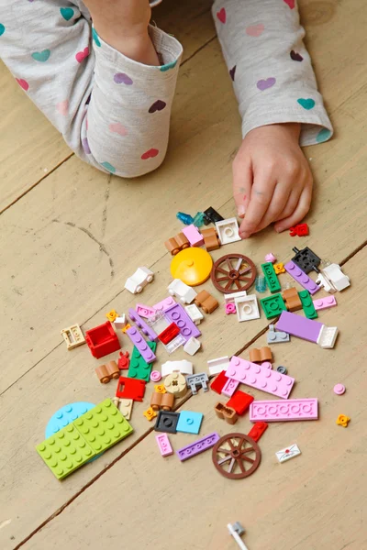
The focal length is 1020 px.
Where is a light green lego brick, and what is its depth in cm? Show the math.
Pixel: (65, 451)
Edges: (43, 459), (87, 443)
Apparent size = sqrt((87 - 43)^2 + (459 - 443)^2) = 47 px
Actual size ≈ 3.3 cm
Depth = focal length * actual size / apparent size = 1020 * 3.3 / 47 = 71.6 cm
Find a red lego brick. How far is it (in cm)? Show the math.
Pixel: (102, 340)
Edges: (96, 358), (107, 321)
Apparent size = sqrt((107 - 96)^2 + (358 - 321)^2) = 39 px
Actual size ≈ 2.8 cm
Depth = focal length * actual size / apparent size = 1020 * 2.8 / 39 = 73.2 cm
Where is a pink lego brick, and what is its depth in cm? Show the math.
Pixel: (260, 377)
Edges: (229, 366), (291, 389)
Apparent size = sqrt((291 - 229)^2 + (389 - 366)^2) = 66 px
Actual size ≈ 4.6 cm
Depth = focal length * actual size / apparent size = 1020 * 4.6 / 66 = 71.1 cm
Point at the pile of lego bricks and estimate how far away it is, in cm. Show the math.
Pixel: (185, 335)
Edges: (48, 464), (337, 266)
Apparent size = sqrt((337 - 48)^2 + (464 - 266)^2) = 350 px
Actual size ≈ 24.7 cm
Depth = focal length * actual size / apparent size = 1020 * 24.7 / 350 = 72.0 cm
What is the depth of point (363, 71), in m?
0.819
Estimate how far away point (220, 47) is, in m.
0.852
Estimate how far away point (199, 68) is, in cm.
84.8
